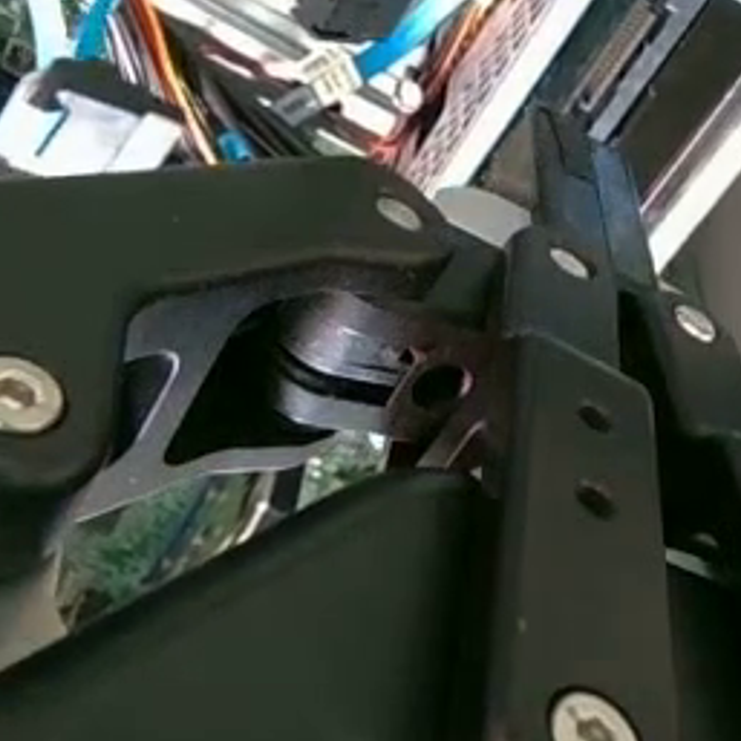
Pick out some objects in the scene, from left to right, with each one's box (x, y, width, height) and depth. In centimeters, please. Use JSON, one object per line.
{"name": "green circuit board", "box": [58, 432, 328, 191], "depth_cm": 44.9}
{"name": "black cable bundle", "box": [196, 61, 121, 98], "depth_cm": 29.5}

